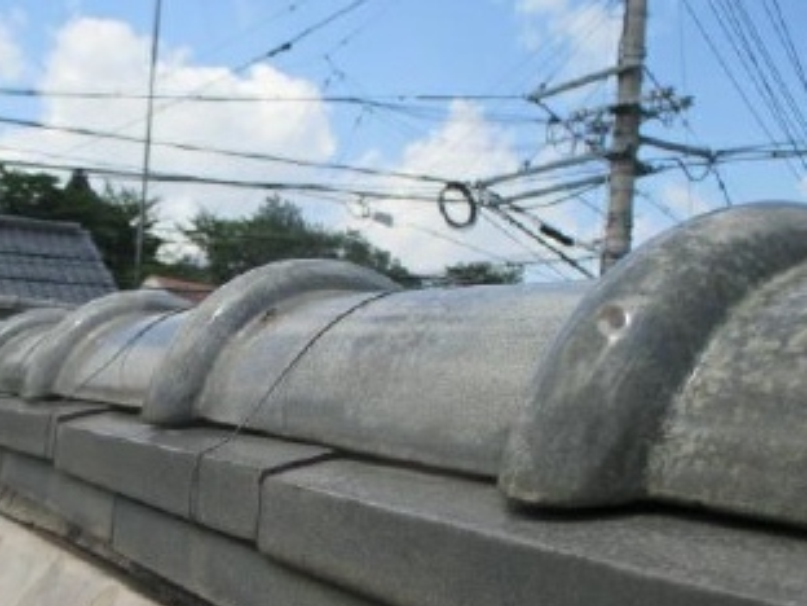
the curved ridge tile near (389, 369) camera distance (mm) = 1025
